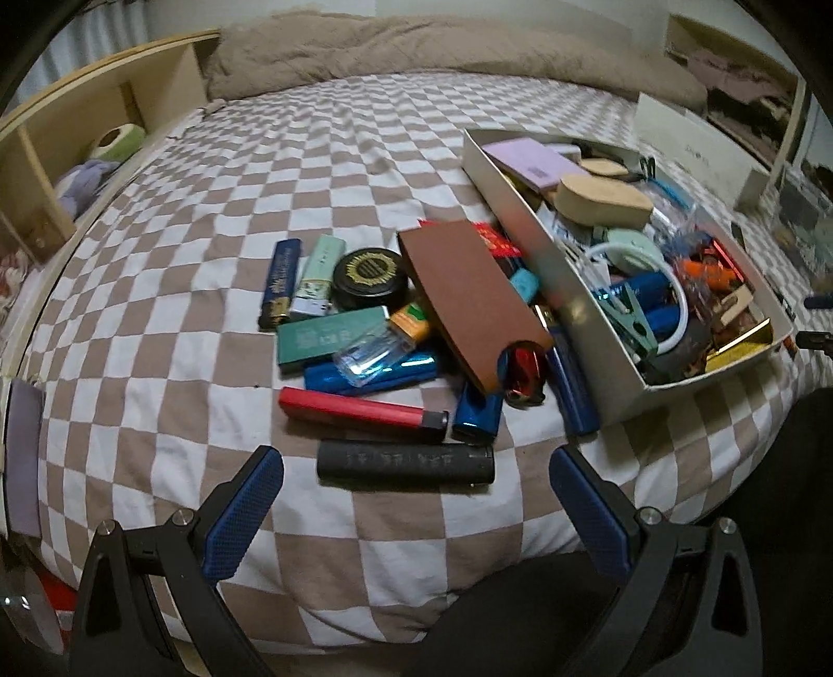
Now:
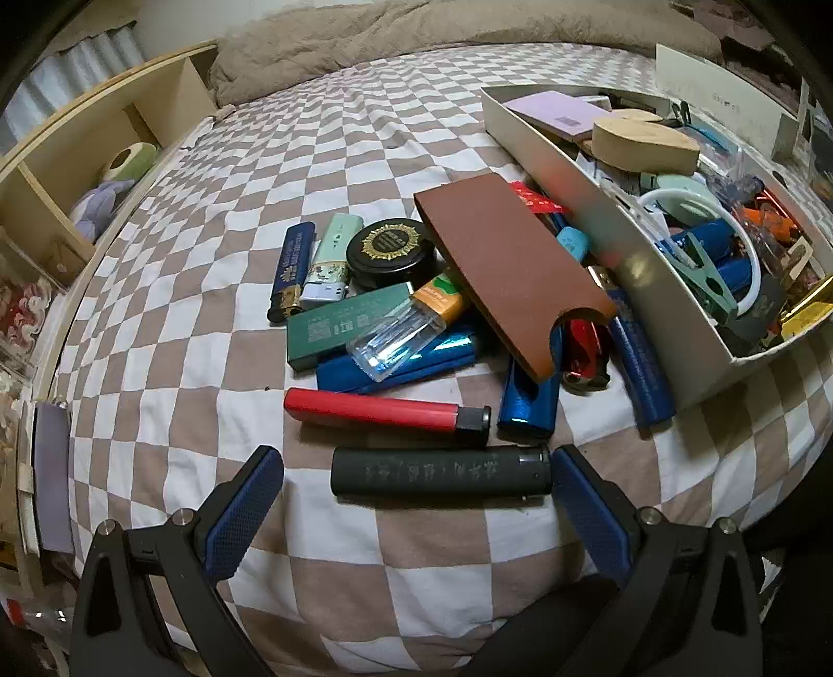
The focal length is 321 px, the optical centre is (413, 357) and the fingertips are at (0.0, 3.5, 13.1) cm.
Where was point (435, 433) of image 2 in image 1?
[404, 430]
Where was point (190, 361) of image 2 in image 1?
[179, 355]
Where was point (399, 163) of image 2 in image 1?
[380, 191]
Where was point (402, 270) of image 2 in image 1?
[380, 296]
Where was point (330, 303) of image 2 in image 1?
[316, 317]
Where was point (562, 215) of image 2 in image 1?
[519, 258]
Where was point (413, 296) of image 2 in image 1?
[389, 319]
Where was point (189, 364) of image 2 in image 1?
[178, 357]
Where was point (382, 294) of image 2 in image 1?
[362, 314]
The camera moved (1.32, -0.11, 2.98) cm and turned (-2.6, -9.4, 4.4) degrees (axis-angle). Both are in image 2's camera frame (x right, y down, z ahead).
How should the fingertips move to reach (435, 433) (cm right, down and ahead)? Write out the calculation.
In image 1: (404, 430)
Lens distortion: small
Corrected for the turn = (404, 430) rotated by (2.6, 9.4, -4.4) degrees = (462, 414)
Disparity in x = 462 − 435 = 27 px
Pixels from centre = 462 − 413 = 49 px
Depth = (focal length × move right − pixels from centre × move ahead) ÷ disparity = (321 × 1.32 − 49 × 2.98) ÷ 27 = (423.72 − 146.02) ÷ 27 = 277.7 ÷ 27 = 10.3 cm
Right of the camera = (x − centre x) × depth ÷ focal length = (435 − 413) × 10.3 ÷ 321 = 0.7 cm
Down from the camera = (y − centre y) × depth ÷ focal length = (433 − 357) × 10.3 ÷ 321 = 2.4 cm
Offset = (right, down, depth) − fingertips = (0.7, 2.4, 10.3) − (0.0, 3.5, 13.1) = (0.7, -1.1, -2.8) cm
Between the fingers? maybe
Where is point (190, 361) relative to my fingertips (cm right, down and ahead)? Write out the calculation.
In image 1: (179, 355)
Lens distortion: too large to triangulate
Estimated depth ≈ 16.2 cm
Right of the camera ≈ -13.6 cm
Down from the camera ≈ 0.2 cm
Offset = (right, down, depth) − fingertips = (-13.6, 0.2, 16.2) − (0.0, 3.5, 13.1) = (-13.6, -3.3, 3.1) cm
Between the fingers? no
